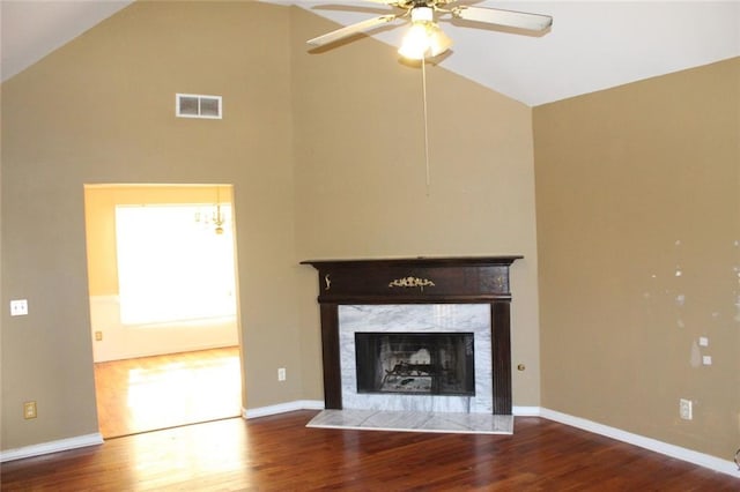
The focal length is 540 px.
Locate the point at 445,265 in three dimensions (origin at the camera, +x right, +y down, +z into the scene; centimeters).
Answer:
(63, 16, 449)

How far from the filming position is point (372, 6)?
4148 mm

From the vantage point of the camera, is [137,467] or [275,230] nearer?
[137,467]

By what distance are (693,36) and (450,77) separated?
184 centimetres

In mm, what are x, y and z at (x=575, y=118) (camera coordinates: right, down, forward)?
(1563, -973, 4133)

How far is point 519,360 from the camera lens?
177 inches

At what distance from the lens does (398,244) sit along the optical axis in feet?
15.4

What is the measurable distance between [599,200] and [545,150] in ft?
2.04

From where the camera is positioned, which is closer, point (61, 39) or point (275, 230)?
point (61, 39)

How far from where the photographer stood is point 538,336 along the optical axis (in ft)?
14.7

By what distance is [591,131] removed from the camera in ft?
13.2

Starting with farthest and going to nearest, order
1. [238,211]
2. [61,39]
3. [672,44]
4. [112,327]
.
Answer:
[112,327], [238,211], [61,39], [672,44]

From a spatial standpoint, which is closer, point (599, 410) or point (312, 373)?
point (599, 410)

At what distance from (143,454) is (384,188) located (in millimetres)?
2791

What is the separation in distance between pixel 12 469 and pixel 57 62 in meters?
2.92

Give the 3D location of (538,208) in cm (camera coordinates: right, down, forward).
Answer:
(138, -31, 444)

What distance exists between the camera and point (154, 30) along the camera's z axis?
4324mm

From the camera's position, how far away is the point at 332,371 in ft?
15.8

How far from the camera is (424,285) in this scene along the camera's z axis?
15.0 ft

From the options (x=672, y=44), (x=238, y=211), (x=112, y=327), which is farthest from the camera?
(x=112, y=327)

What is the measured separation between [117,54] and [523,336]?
3.94 meters

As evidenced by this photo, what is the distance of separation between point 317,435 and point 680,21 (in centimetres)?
369

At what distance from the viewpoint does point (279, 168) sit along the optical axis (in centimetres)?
482
